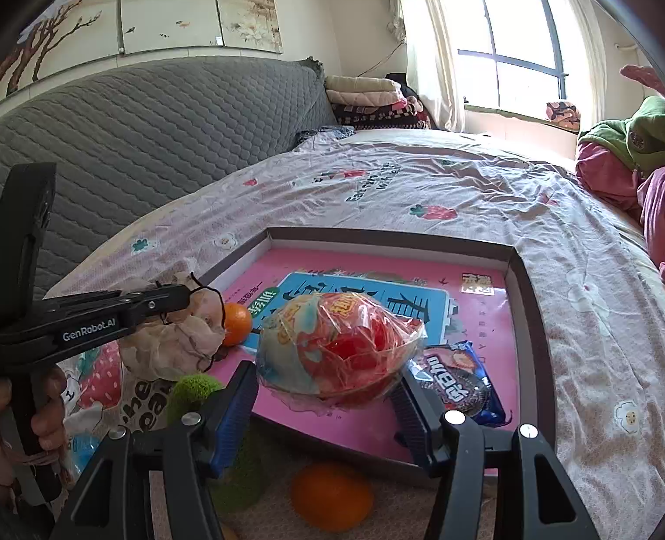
The pink book near (479, 322) and the plastic-wrapped toy egg near (340, 344) are 0.157 m apart.
The pink book near (479, 322) has a depth from the camera of 0.190 m.
As for the plastic-wrapped toy egg near (340, 344) and the printed bag near (139, 405), the farther away is the printed bag.
The orange near (237, 325) and the pouch near (174, 344) sit about 0.062 m from each other.
